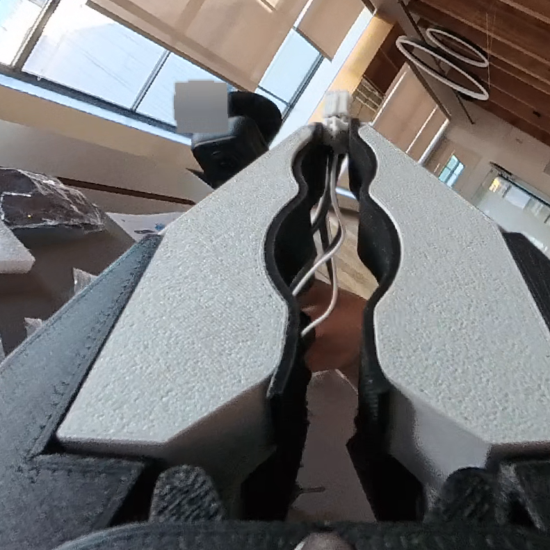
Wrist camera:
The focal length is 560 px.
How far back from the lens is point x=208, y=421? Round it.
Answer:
around 7 cm
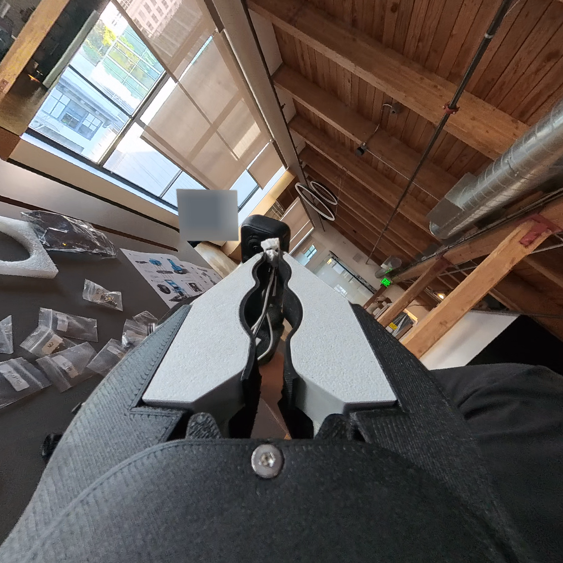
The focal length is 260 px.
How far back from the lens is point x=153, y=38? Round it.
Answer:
around 286 cm
